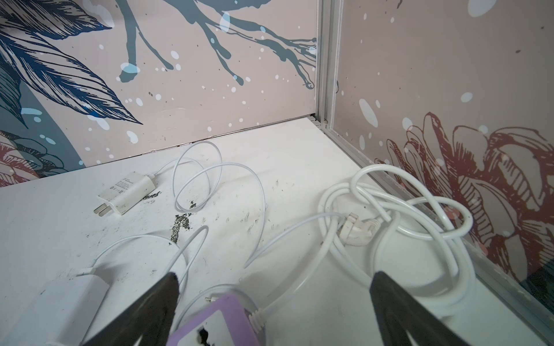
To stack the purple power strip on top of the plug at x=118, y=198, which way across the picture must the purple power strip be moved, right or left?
left
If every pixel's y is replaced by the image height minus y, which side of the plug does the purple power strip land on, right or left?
right
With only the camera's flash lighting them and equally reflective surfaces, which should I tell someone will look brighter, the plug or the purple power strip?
the purple power strip
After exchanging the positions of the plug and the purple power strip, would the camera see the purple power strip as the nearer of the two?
no
